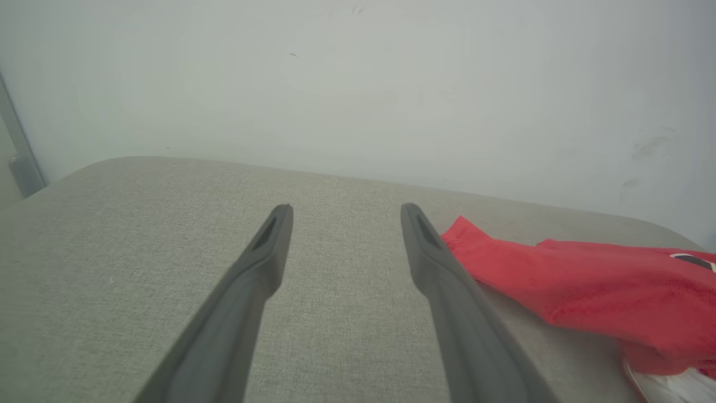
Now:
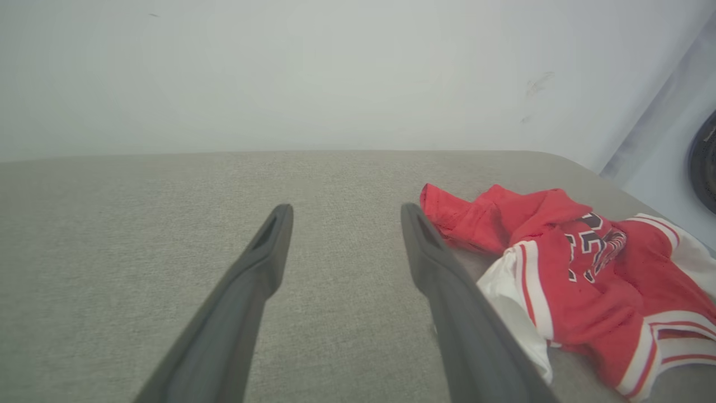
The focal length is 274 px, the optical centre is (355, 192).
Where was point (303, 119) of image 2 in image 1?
[398, 154]
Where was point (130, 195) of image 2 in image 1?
[266, 201]
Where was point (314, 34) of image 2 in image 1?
[423, 82]
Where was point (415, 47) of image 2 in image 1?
[518, 100]
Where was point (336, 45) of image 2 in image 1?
[442, 92]
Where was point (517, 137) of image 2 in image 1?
[617, 200]
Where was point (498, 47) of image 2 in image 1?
[606, 106]
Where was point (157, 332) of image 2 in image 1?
[296, 321]
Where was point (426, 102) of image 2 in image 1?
[521, 153]
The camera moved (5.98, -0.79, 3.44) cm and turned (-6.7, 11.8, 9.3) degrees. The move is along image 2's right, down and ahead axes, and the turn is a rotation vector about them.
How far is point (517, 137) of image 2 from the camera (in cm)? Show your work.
In image 1: (617, 200)
Lens distortion: too large to triangulate
Depth: about 78.0 cm
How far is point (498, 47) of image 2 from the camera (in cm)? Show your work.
In image 1: (606, 106)
Lens distortion: too large to triangulate
Depth: about 60.5 cm
